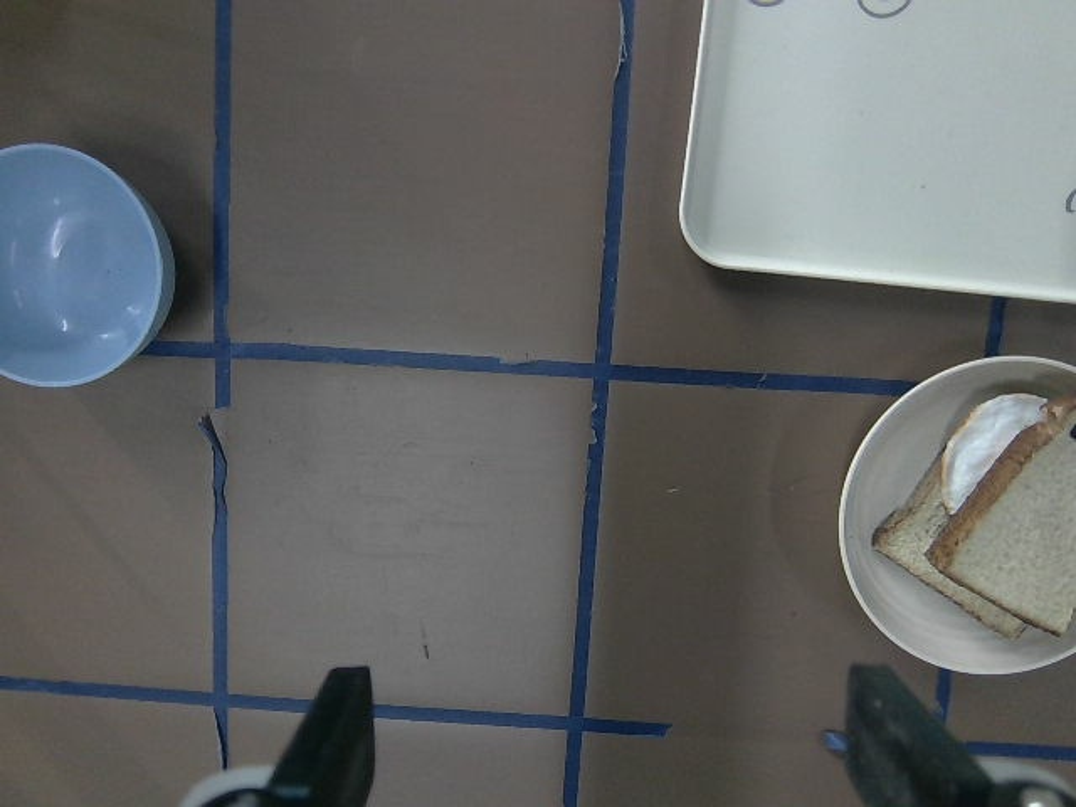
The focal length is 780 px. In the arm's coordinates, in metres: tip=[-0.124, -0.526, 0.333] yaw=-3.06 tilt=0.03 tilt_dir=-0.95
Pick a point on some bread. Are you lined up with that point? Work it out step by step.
Bread: at (1006, 545)
Going straight down, the gripper lands at: (574, 449)
Offset right in the picture: about 0.250 m
Offset up in the picture: about -0.055 m
Picture right, in the arm's axes = (cos(yaw), sin(yaw)) = (cos(-3.06), sin(-3.06)) = (-0.997, -0.082)
Picture up, in the arm's axes = (-sin(yaw), cos(yaw)) = (0.082, -0.997)
Move = offset right * picture right + offset up * picture up = 0.250 * (-0.997, -0.082) + (-0.055) * (0.082, -0.997) = (-0.254, 0.034) m
Goal = tip + move = (-0.124, -0.526) + (-0.254, 0.034) = (-0.378, -0.492) m
Distance to move = sqrt((-0.254)^2 + 0.034^2) = 0.256 m
Lined up (within 0.02 m)? 0.256 >= 0.02, so no
